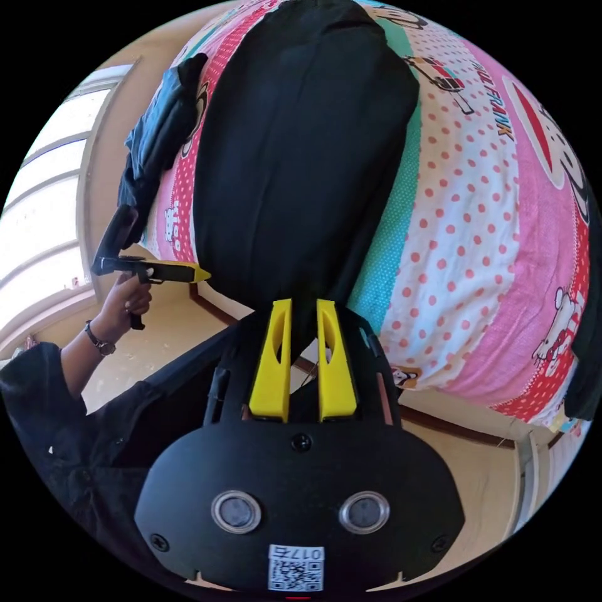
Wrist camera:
Question: Check: pixel <259, 446> nearer than 0.95 in to camera?
Answer: No

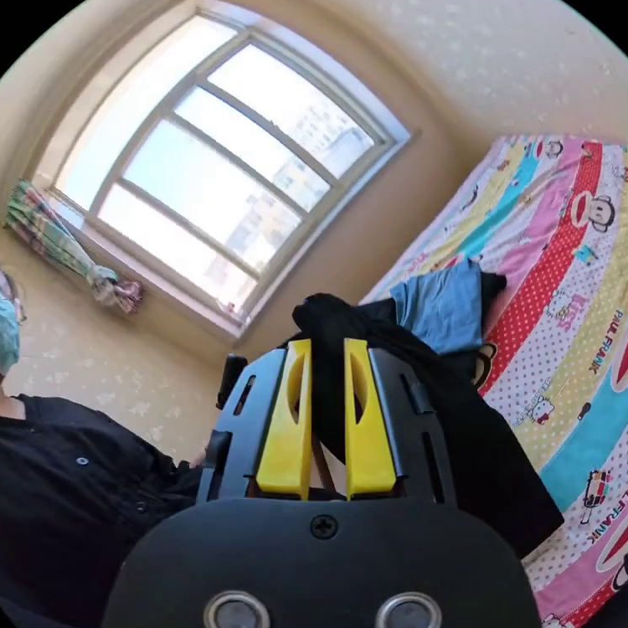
Question: Check: pixel <112, 361> nearer than 20 in to camera?
Answer: No

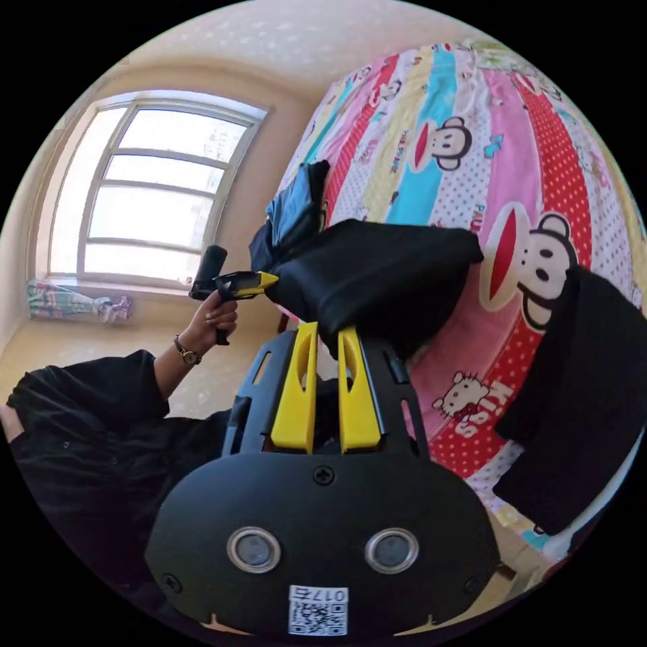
Question: Check: pixel <325, 198> nearer than 50 in to camera?
Answer: Yes

